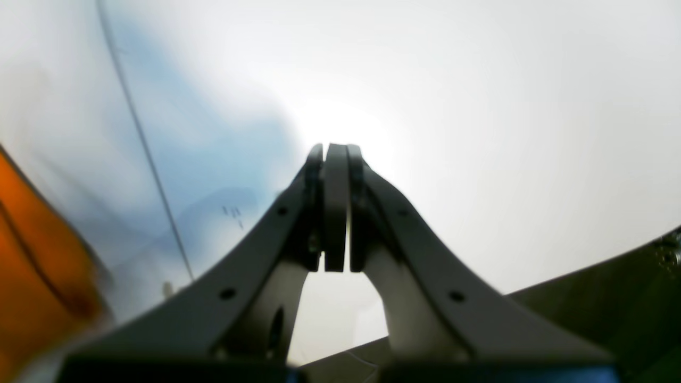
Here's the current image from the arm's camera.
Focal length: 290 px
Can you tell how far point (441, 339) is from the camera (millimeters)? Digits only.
53

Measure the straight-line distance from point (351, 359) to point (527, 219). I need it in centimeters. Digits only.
17.4

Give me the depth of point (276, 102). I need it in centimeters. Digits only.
16.9

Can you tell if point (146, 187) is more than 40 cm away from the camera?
no

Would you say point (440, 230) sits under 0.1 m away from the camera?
no

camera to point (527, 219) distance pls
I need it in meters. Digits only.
0.230

